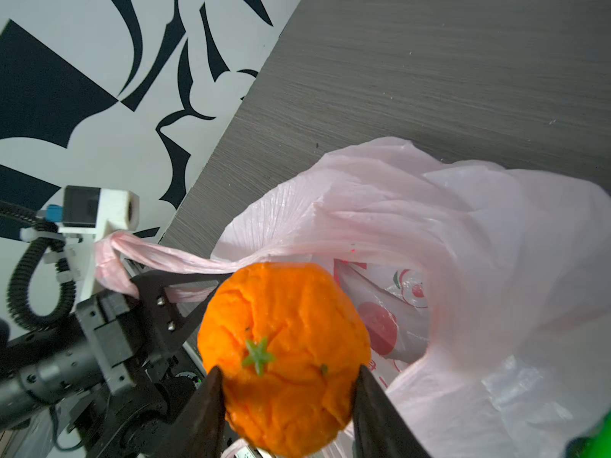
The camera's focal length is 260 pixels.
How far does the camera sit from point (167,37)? 17.0 inches
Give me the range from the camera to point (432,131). 14.1 inches
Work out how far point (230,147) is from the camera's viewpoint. 19.6 inches
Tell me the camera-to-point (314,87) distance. 18.0 inches
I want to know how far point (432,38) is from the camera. 15.6 inches
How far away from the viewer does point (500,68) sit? 13.7 inches
